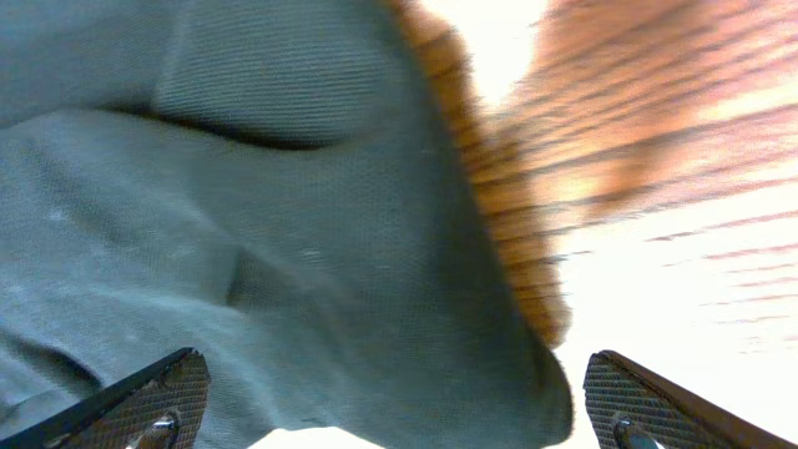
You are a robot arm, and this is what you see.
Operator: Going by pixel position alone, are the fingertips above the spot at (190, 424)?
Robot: yes
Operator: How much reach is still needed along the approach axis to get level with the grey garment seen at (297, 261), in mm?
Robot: 36
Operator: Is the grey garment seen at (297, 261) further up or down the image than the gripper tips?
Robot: up
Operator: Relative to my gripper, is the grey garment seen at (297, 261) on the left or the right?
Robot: left
